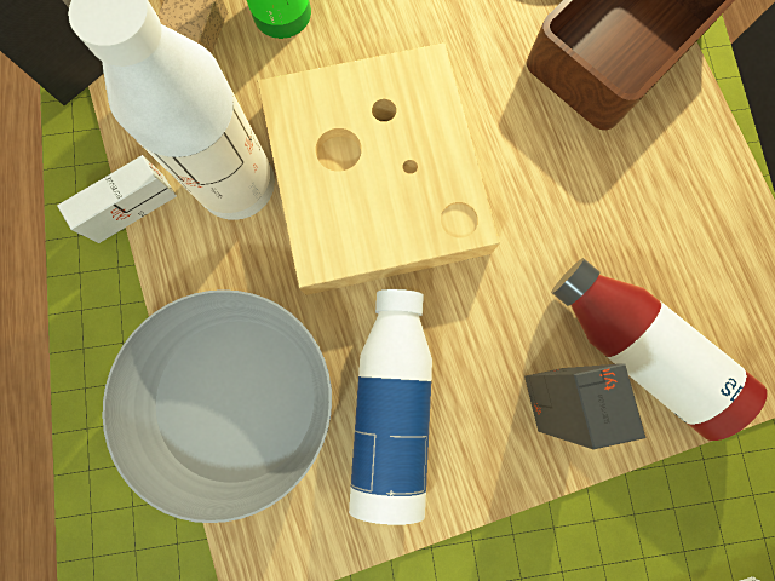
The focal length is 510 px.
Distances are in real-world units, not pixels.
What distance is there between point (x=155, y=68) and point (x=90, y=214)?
approx. 15.1 cm
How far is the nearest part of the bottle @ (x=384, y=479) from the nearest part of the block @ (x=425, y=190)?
approx. 1.3 cm
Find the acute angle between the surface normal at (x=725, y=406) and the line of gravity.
approx. 22°
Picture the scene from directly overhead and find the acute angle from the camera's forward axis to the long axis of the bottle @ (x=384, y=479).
approx. 1°
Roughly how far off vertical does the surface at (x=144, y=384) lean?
approx. 31°
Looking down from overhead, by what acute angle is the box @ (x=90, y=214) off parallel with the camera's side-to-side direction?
approx. 34°
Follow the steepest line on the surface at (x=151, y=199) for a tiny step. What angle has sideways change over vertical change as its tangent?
approx. 0°
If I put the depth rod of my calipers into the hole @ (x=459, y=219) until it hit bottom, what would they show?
approx. 0.3 cm
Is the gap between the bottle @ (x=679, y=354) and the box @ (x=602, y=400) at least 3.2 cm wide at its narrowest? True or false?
false
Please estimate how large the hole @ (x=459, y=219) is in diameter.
approx. 2.4 cm
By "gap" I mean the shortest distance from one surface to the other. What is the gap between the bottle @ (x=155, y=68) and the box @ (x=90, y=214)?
approx. 1.4 cm
